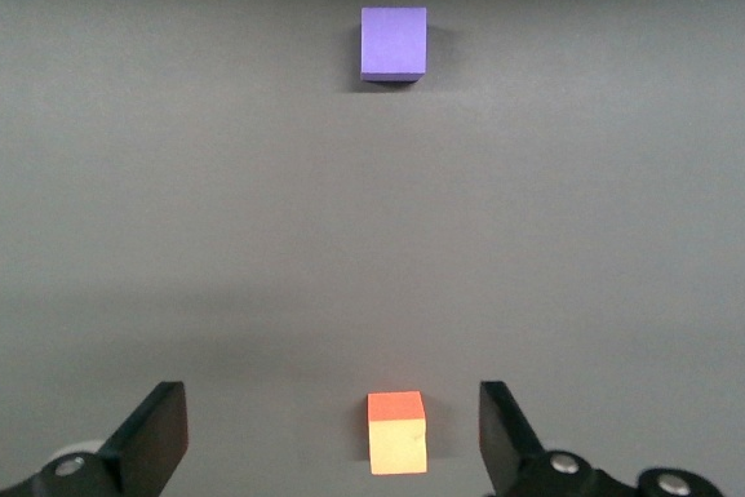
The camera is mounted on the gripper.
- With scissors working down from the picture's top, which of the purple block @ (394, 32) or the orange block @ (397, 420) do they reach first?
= the purple block
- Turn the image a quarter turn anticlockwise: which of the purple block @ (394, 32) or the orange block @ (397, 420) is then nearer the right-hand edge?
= the orange block
